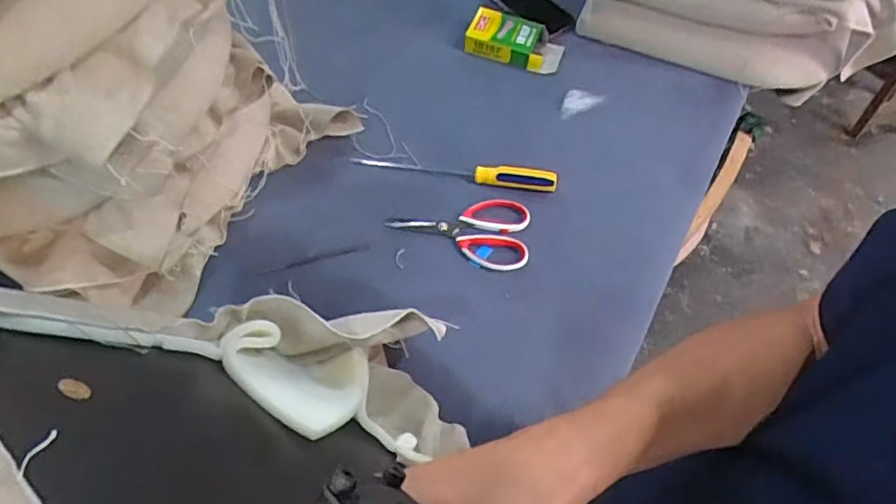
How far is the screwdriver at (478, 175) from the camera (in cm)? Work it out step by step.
Opposite edges: (350, 158), (557, 184)
Actual size across the view ≈ 29.3 cm
Size in the image = √((557 − 350)² + (184 − 158)²) = 209 px
Focal length ≈ 590 px
Depth = focal length × actual size / size in the image = 590 × 29.3 / 209 = 82.7 cm
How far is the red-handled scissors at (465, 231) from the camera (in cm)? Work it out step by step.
Opposite edges: (384, 223), (530, 223)
Actual size across the view ≈ 19.6 cm
Size in the image = 530 − 384 = 146 px
Depth = focal length × actual size / size in the image = 590 × 19.6 / 146 = 79.2 cm
